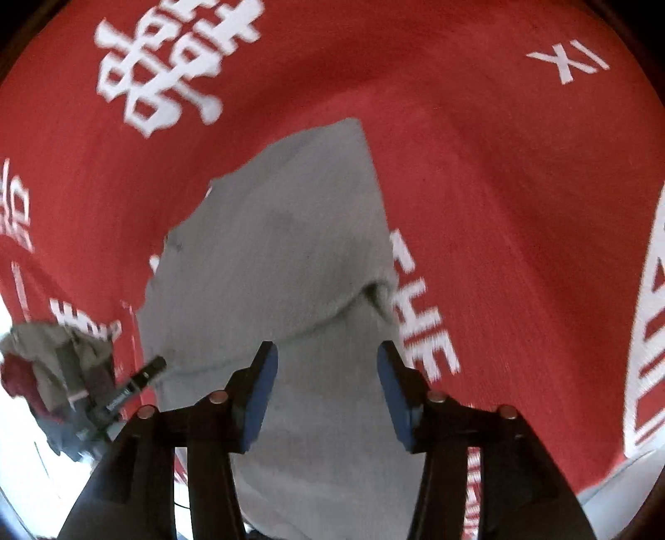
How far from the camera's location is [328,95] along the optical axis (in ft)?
0.69

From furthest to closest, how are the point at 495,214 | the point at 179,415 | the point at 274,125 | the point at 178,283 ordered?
the point at 178,283, the point at 274,125, the point at 495,214, the point at 179,415

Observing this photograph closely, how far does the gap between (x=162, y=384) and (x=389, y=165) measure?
402mm

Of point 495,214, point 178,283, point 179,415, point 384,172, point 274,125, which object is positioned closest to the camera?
point 179,415

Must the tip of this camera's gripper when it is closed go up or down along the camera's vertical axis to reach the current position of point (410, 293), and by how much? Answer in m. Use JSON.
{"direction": "up", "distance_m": 0.030}

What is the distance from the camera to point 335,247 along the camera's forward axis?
17.6 centimetres

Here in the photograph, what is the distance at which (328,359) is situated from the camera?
166mm

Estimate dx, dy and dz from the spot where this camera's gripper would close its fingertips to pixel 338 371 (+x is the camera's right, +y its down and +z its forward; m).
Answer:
(0.007, 0.021, 0.031)

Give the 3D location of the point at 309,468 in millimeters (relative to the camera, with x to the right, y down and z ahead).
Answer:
(-13, 144, 162)

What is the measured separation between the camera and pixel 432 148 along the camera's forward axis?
0.550 ft

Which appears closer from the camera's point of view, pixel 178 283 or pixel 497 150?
pixel 497 150

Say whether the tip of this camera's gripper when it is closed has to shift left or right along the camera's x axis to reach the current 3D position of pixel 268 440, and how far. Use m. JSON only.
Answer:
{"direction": "left", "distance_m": 0.051}

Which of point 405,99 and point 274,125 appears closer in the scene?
point 405,99

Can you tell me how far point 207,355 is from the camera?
0.809 ft

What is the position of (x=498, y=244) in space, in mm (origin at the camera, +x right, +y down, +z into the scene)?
(111, -25, 137)

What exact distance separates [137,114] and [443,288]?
1.048 ft

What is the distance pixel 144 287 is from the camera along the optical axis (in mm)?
441

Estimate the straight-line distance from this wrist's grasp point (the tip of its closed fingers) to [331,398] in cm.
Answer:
5.2

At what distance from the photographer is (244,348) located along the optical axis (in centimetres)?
21.3

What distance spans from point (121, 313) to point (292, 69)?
69.2cm

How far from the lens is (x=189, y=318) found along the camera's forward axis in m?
0.28

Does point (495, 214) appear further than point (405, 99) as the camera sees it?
No

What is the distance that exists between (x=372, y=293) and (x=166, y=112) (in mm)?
263

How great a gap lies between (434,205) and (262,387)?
0.15m

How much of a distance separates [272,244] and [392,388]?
15.8cm

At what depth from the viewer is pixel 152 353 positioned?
1.068 ft

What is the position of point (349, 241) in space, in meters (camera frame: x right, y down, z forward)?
(0.015, -0.027, 0.170)
